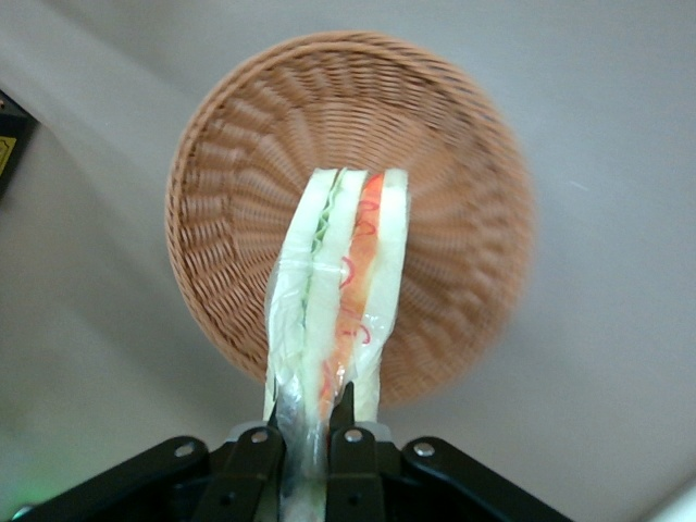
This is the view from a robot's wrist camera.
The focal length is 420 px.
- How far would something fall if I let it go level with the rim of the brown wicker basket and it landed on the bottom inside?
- ~5 cm.
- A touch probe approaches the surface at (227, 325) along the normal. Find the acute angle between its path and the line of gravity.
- ~54°.
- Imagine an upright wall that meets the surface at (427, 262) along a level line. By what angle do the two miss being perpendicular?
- ~3°.
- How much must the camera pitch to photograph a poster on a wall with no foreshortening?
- ~74°.
